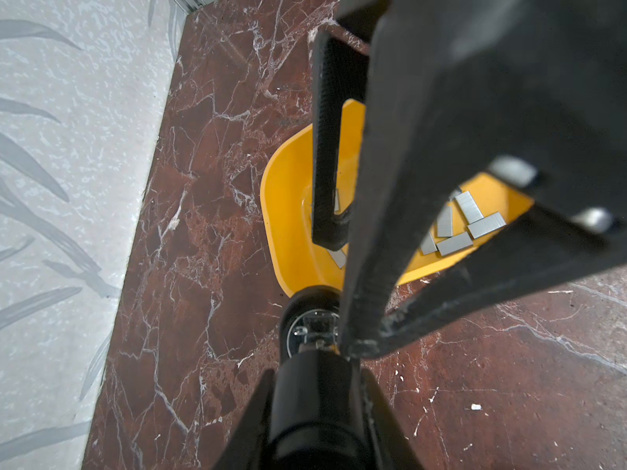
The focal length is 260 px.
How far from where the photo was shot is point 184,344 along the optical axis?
1.208ft

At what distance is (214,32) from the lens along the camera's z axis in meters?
0.508

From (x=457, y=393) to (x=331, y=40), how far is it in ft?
0.818

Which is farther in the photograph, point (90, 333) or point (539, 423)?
point (90, 333)

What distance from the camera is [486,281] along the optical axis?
0.062 meters

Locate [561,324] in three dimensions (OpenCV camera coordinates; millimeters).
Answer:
(187, 63, 194)

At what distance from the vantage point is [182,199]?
44.0 centimetres

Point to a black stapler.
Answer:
(312, 406)

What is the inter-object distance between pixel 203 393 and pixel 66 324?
10.93 inches

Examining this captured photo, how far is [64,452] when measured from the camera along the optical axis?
0.426m

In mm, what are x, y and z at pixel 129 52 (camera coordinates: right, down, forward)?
(-352, -329, 515)

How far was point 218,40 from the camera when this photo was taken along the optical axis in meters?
0.496

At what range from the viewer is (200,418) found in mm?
329

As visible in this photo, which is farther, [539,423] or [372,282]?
[539,423]

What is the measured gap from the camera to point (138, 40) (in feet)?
1.736

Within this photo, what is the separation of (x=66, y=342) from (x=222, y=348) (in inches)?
11.62

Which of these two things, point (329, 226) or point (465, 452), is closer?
point (329, 226)

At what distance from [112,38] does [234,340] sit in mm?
556
